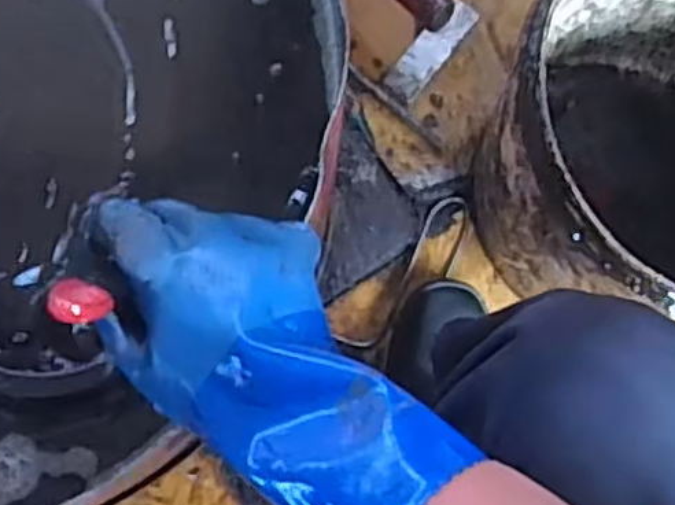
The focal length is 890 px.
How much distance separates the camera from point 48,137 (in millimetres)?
528

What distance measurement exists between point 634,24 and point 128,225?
0.53 meters

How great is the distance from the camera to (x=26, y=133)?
52.8 cm

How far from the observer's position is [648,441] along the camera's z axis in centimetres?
35.6

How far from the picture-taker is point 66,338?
0.51 metres

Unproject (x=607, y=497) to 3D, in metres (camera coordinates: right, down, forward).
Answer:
(0.109, 0.099, 0.352)

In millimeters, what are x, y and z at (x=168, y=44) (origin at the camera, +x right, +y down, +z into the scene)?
(-99, -123, 540)

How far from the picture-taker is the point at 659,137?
2.786ft

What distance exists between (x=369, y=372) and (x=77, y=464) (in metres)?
0.20

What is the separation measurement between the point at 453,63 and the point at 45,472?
0.54m

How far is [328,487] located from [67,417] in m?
0.19

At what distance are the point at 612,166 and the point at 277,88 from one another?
43.0 centimetres

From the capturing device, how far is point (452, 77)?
33.41 inches

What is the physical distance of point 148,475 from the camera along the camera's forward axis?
57.6 cm

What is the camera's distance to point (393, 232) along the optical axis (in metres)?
0.80

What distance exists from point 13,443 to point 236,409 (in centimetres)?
17.2

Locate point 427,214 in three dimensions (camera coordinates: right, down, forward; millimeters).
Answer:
(84, -34, 820)

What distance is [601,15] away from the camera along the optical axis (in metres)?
0.75
